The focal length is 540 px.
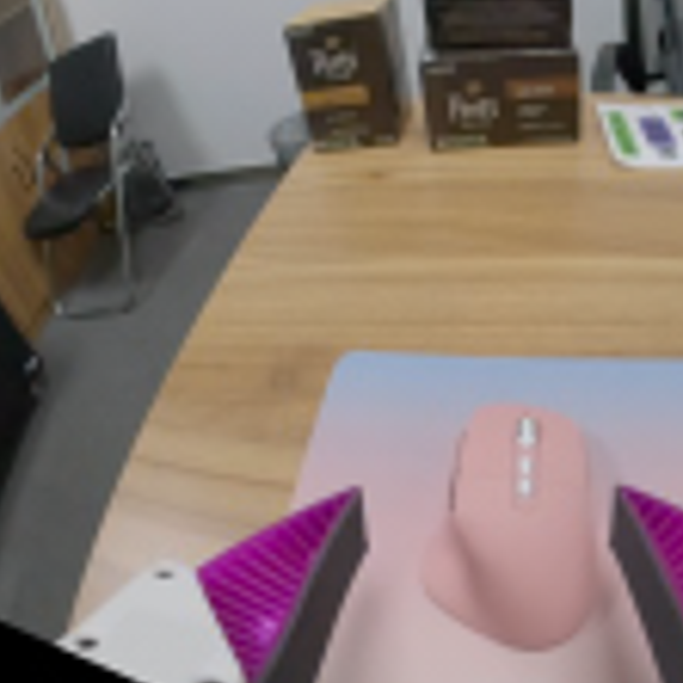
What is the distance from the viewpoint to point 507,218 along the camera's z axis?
409 millimetres

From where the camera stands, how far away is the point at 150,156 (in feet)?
6.624

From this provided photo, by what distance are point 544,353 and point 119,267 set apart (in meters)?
2.010

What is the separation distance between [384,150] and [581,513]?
1.408 feet

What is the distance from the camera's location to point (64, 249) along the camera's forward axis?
2.016m

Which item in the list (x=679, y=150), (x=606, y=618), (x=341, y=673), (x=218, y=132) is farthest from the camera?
(x=218, y=132)

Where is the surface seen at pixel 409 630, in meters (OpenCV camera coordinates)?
(0.023, 0.135, 0.224)

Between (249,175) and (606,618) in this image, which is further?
(249,175)

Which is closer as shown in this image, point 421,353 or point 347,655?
point 347,655

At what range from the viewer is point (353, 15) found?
440mm

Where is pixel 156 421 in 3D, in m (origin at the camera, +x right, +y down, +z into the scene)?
(-0.133, 0.057, 0.362)

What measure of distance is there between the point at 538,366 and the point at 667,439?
90 mm

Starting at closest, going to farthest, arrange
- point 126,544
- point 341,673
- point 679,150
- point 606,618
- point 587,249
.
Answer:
point 606,618 → point 341,673 → point 126,544 → point 587,249 → point 679,150

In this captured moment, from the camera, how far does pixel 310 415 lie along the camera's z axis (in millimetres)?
331

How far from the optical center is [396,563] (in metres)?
0.249

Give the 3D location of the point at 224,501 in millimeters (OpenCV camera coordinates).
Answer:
(-73, 94, 305)

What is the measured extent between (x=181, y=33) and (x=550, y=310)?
1.964m

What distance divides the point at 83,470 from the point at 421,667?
4.623 feet

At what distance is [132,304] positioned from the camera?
1818 mm

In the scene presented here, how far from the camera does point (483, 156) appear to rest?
483 millimetres

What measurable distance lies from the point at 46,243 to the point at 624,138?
2.047 m

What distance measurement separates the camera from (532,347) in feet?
1.038

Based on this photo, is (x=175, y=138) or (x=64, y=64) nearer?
(x=64, y=64)
